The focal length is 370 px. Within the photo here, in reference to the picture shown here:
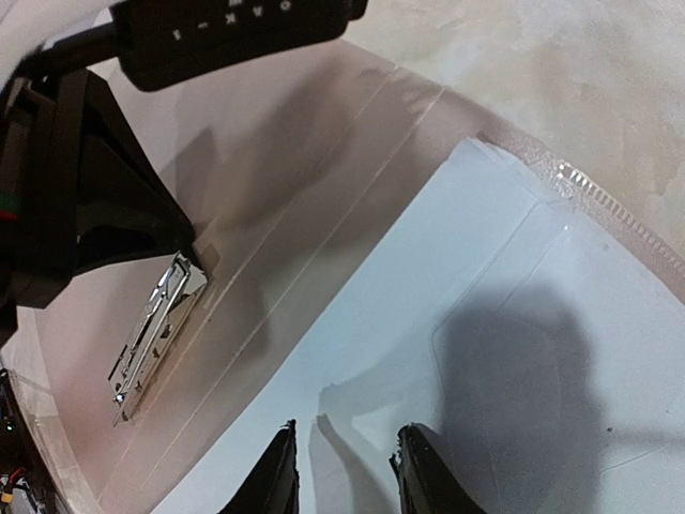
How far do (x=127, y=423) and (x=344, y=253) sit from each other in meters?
0.154

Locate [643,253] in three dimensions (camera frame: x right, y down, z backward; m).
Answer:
(0.080, -0.001, -0.075)

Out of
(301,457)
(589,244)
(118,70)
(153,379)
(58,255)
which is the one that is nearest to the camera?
(58,255)

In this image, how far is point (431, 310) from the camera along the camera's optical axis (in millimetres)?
100

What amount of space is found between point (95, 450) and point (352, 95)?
0.822 ft

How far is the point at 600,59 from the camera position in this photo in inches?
3.29

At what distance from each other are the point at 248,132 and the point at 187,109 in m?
0.054

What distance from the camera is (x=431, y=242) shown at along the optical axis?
0.336 feet

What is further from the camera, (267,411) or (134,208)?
(267,411)

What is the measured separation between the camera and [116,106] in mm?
95

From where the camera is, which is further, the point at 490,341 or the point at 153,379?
the point at 153,379

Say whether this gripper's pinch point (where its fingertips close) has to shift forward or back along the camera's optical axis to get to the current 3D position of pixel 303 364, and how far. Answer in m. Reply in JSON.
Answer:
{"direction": "forward", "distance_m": 0.022}

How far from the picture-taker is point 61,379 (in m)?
0.206

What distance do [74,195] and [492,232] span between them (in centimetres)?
10.5

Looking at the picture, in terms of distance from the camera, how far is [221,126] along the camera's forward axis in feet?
0.498

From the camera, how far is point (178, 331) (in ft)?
0.476

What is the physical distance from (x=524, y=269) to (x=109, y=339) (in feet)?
0.667

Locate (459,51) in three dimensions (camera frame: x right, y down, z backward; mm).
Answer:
(39, -69, -106)

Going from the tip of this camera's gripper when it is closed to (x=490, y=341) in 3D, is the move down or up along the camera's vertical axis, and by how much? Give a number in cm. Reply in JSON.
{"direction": "up", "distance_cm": 3.0}

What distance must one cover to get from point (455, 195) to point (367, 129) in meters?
0.038

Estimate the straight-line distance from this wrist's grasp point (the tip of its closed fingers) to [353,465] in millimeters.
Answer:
16

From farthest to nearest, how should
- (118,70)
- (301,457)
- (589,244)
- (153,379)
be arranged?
1. (118,70)
2. (153,379)
3. (301,457)
4. (589,244)

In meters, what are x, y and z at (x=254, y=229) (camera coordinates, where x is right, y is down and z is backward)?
(-0.033, -0.010, -0.133)

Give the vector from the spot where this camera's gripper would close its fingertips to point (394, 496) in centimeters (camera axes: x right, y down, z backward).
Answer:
(1.4, 2.1, -0.2)

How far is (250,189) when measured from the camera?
0.448ft

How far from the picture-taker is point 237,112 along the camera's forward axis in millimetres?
148

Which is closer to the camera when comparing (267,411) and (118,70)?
(267,411)
